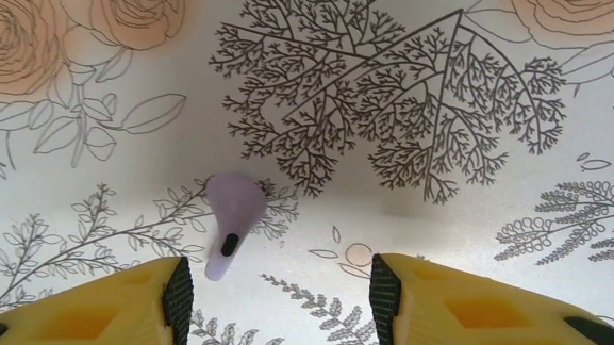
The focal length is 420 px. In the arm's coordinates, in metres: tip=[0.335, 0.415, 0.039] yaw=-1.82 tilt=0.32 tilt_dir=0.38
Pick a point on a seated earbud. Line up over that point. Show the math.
Seated earbud: pixel (236, 200)
Where the gripper would land: (295, 231)
Offset right in the image ≈ -0.016 m
Offset up in the image ≈ 0.009 m
Image right, in the arm's axes = (cos(yaw), sin(yaw)) = (cos(-1.82), sin(-1.82)) = (-0.247, -0.969)
Image up, in the arm's axes = (-sin(yaw), cos(yaw)) = (0.969, -0.247)
Move = offset right * image right + offset up * image up = -0.016 * (-0.247, -0.969) + 0.009 * (0.969, -0.247) = (0.013, 0.013) m
Goal = tip + move = (0.335, 0.415) + (0.013, 0.013) = (0.348, 0.428) m
Length of the move = sqrt(0.013^2 + 0.013^2) = 0.018 m
Lined up before the move (within 0.02 m)? 0.018 < 0.02, so yes
